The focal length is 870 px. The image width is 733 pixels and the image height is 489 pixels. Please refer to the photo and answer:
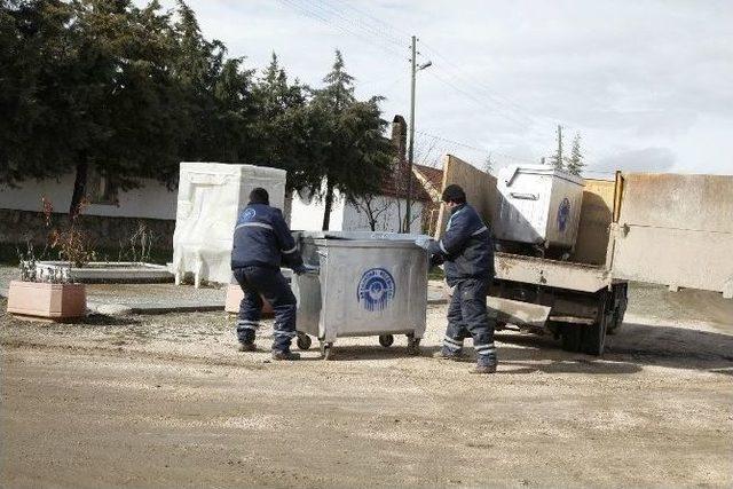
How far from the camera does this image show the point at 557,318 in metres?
10.4

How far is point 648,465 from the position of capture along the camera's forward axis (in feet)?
18.5

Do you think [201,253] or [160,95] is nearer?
[201,253]

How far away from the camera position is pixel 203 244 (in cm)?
1603

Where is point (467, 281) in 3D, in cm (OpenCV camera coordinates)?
(107, 39, 922)

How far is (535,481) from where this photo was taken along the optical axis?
5.11 m

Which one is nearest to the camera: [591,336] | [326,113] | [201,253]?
[591,336]

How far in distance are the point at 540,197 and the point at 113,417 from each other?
22.5 ft

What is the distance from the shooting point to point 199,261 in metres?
16.0

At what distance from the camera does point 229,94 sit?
95.2 ft

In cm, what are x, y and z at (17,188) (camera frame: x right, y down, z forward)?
(-1022, -164, 2558)

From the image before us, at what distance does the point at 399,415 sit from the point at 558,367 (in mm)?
3733

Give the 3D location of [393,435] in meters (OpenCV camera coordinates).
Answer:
(0.19, 1.32, 6.02)

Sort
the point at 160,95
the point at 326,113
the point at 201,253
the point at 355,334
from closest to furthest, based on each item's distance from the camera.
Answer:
the point at 355,334 → the point at 201,253 → the point at 160,95 → the point at 326,113

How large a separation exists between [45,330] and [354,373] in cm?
352

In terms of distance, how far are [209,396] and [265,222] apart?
2.53 m

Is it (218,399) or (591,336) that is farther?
(591,336)

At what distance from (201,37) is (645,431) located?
1001 inches

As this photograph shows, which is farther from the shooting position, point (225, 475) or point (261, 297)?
point (261, 297)

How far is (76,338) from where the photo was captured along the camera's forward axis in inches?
358

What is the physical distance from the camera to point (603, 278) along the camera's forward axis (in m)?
9.99

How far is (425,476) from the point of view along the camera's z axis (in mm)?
5062

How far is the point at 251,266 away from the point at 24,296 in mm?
2946
